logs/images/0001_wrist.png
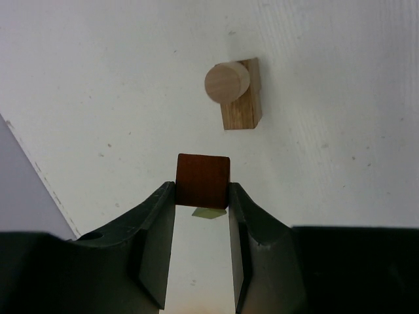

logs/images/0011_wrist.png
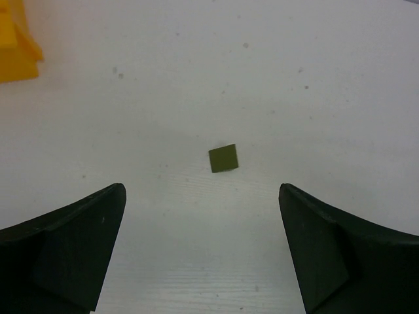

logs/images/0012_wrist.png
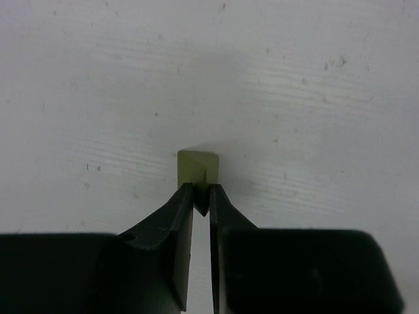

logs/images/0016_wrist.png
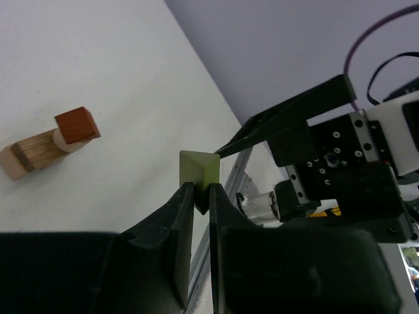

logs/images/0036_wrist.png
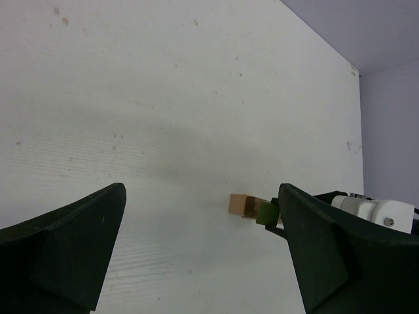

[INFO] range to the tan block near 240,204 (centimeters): 37.1
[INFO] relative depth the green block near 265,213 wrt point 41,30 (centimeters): 9.7
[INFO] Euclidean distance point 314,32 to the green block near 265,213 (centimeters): 50.9
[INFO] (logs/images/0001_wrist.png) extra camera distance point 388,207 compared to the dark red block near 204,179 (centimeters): 11.9
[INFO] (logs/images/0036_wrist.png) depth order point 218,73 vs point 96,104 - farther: point 218,73
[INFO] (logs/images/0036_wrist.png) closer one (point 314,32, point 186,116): point 186,116
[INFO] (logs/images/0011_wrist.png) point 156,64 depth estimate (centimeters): 33.2
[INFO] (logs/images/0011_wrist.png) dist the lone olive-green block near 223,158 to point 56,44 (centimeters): 24.8
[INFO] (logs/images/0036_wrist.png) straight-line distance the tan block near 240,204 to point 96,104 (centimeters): 22.9
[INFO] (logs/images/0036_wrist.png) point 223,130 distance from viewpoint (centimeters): 38.8
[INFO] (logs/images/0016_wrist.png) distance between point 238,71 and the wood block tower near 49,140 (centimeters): 56.3
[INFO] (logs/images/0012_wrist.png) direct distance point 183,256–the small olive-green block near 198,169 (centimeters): 6.0
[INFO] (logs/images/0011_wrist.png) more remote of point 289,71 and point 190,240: point 289,71
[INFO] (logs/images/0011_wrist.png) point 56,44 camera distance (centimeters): 30.9
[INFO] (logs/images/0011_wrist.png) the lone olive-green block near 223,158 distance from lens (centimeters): 31.4
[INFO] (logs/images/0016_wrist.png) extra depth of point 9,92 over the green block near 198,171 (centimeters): 13.0
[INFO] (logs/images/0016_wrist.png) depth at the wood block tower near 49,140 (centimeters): 26.2
